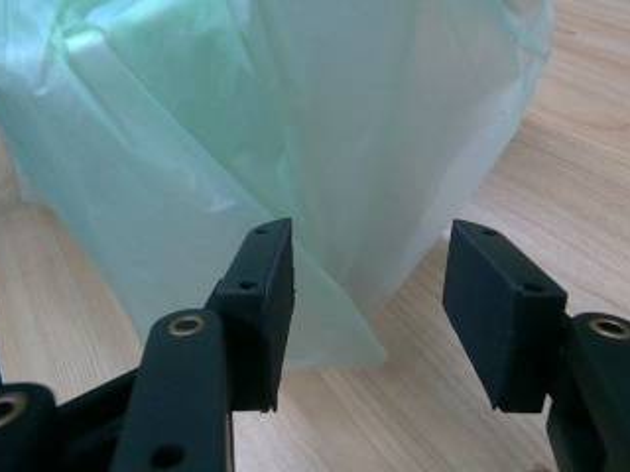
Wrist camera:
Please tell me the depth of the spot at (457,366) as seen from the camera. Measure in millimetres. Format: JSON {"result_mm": 183}
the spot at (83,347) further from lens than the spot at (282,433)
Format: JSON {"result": true}
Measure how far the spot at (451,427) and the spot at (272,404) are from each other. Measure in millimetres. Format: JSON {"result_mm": 116}
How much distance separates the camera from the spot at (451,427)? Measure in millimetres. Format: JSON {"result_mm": 170}
